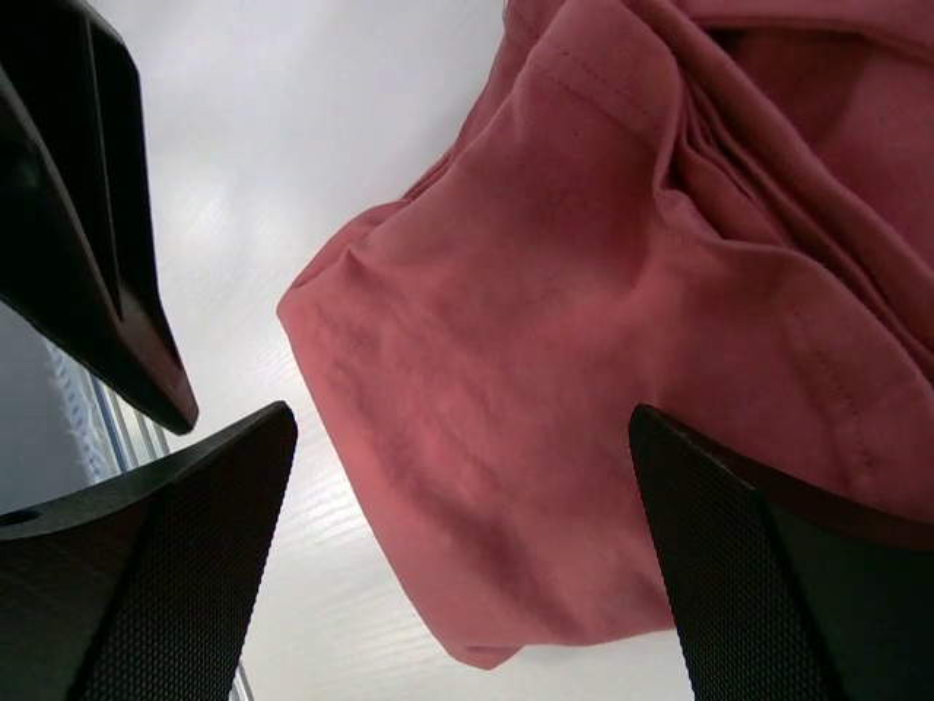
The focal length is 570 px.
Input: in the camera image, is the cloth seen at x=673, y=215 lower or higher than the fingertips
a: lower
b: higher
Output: b
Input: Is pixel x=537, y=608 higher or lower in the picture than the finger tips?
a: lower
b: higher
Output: a
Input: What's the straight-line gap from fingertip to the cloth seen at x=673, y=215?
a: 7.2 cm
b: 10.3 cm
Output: a
